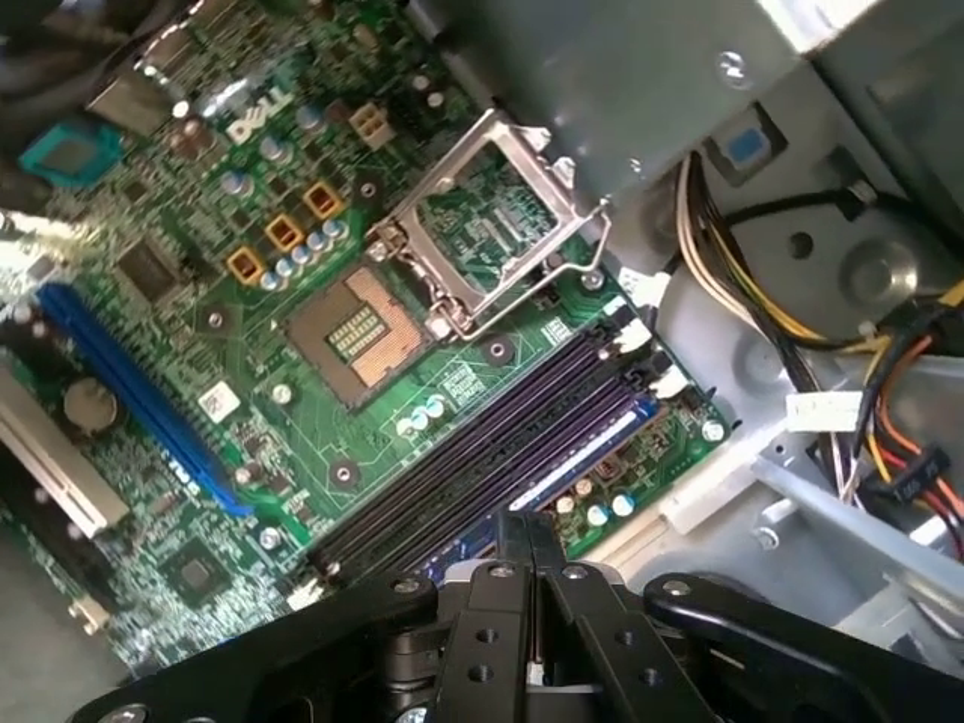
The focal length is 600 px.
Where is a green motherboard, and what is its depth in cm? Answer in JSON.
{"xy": [222, 264], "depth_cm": 22.0}
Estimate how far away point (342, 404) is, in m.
0.223
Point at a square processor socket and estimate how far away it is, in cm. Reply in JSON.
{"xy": [353, 330], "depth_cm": 22.1}
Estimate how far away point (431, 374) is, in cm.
22.2
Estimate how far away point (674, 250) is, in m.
0.226
